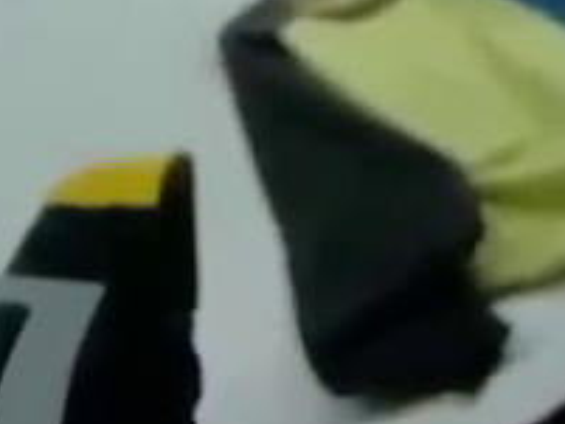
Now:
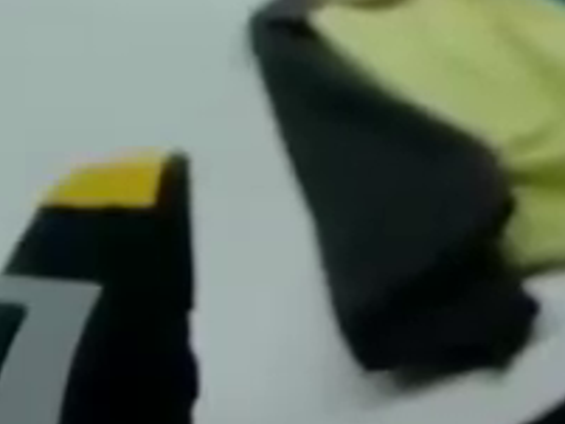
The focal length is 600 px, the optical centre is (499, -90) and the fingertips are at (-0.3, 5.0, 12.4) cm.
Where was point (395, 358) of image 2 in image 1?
[361, 383]
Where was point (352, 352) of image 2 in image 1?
[318, 376]
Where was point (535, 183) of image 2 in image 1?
[507, 202]
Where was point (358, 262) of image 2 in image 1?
[326, 284]
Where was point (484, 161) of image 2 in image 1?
[455, 179]
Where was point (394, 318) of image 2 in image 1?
[362, 342]
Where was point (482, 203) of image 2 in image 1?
[452, 223]
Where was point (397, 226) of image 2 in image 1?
[365, 246]
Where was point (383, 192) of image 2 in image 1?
[351, 212]
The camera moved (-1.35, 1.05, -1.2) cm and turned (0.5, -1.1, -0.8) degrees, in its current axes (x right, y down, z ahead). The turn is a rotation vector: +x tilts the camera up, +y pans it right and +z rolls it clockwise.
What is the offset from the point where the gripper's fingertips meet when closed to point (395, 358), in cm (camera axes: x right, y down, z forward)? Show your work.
In image 1: (361, 383)
Lens distortion: too large to triangulate
Estimated depth ≈ 21.6 cm
Right of the camera ≈ -4.8 cm
Down from the camera ≈ 20.7 cm
Offset = (right, down, depth) - fingertips = (-4.8, 20.7, 21.6) - (-0.3, 5.0, 12.4) = (-4.5, 15.7, 9.2) cm
Between the fingers? no
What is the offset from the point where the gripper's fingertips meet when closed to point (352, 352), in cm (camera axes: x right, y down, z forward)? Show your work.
In image 1: (318, 376)
Lens distortion: too large to triangulate
Estimated depth ≈ 21.1 cm
Right of the camera ≈ -6.6 cm
Down from the camera ≈ 20.1 cm
Offset = (right, down, depth) - fingertips = (-6.6, 20.1, 21.1) - (-0.3, 5.0, 12.4) = (-6.3, 15.1, 8.7) cm
Between the fingers? no
